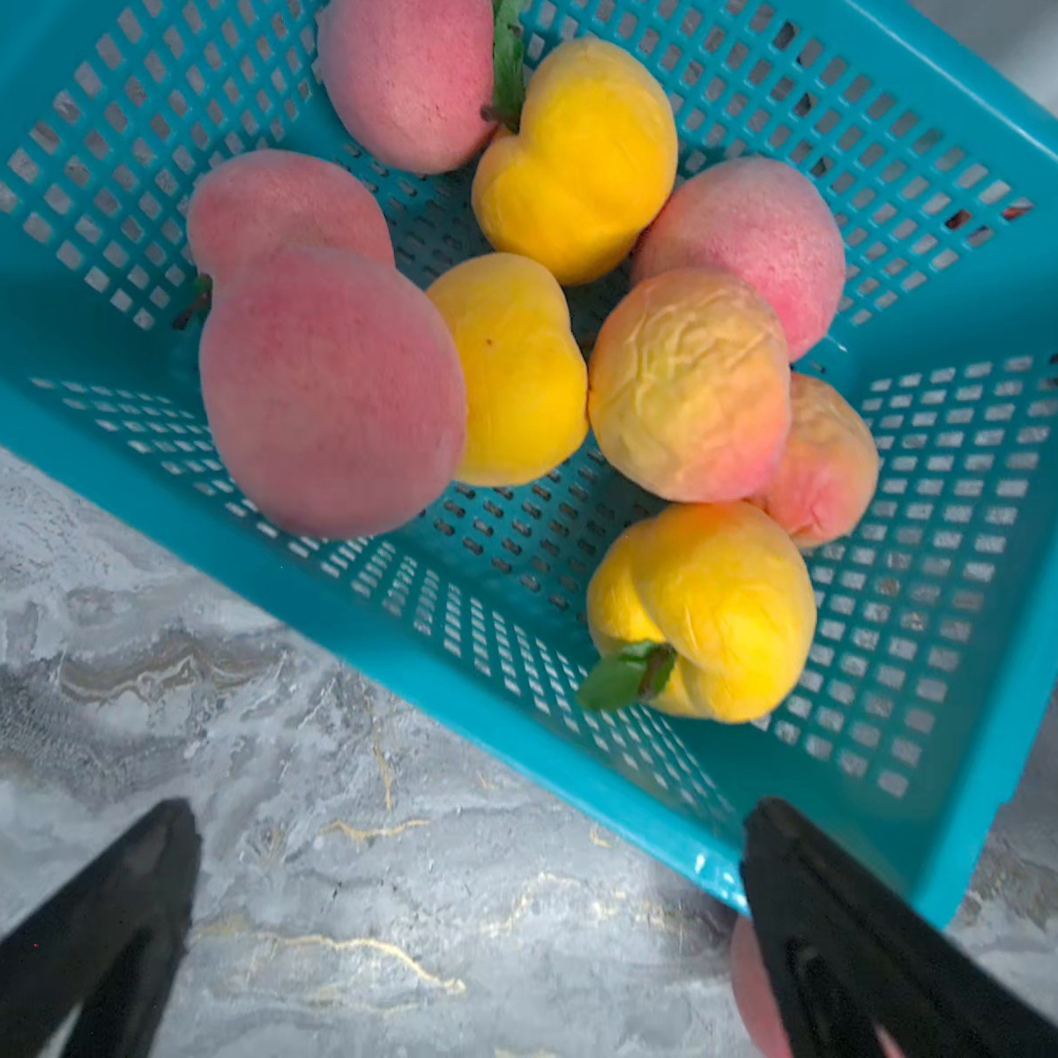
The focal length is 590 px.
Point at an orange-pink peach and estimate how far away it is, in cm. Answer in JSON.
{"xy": [333, 383], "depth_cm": 14.1}
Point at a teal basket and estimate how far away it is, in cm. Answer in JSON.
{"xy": [10, 273], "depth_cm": 18.2}
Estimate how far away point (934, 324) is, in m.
0.260
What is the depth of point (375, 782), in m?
0.252
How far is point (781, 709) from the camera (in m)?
0.235
